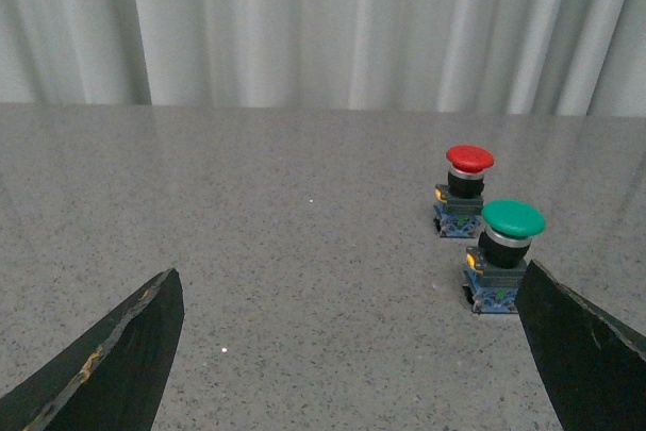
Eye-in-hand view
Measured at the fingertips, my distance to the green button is 0.203 m.
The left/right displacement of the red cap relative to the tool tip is 0.122 m right.
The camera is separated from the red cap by 0.345 m.
